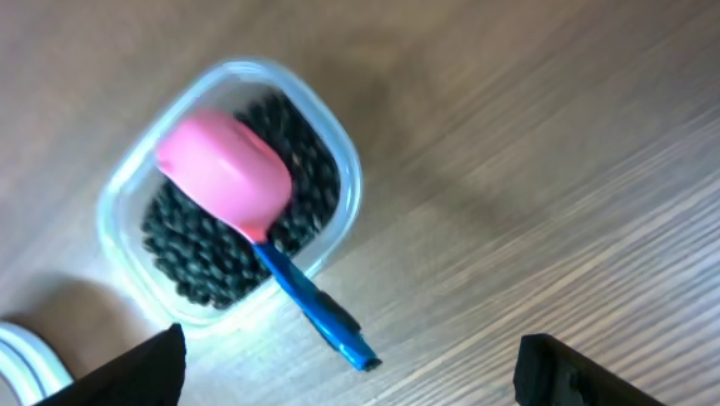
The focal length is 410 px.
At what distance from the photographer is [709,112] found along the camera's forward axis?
0.22m

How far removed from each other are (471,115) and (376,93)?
6.3 cm

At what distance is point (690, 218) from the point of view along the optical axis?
23.1 cm

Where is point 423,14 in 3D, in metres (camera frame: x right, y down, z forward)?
(0.040, -0.119, 0.258)

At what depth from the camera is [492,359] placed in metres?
0.27

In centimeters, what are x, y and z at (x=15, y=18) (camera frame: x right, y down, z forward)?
(-29.2, -15.7, 34.1)

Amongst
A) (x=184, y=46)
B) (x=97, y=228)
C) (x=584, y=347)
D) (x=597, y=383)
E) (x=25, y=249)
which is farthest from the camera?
(x=25, y=249)

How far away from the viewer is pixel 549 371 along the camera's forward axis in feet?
0.27

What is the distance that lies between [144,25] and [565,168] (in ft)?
1.05

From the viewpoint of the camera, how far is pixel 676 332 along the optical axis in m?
0.24

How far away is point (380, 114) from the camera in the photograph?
0.886 ft

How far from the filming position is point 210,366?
0.32 meters

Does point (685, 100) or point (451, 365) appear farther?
point (451, 365)

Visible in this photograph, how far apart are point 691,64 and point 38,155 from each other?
1.572 feet

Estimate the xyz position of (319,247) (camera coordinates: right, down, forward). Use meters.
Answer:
(-0.022, 0.024, 0.219)

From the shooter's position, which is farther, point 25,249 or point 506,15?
point 25,249

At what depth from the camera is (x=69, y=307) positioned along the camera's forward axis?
35.3 centimetres

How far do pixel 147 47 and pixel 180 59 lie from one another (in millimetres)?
32

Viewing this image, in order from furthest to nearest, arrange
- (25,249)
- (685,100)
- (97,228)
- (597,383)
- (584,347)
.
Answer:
(25,249)
(97,228)
(584,347)
(685,100)
(597,383)

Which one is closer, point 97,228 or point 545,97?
point 545,97

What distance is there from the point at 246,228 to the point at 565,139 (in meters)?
0.19

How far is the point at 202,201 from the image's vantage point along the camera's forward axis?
19.3 centimetres

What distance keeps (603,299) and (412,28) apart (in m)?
0.21
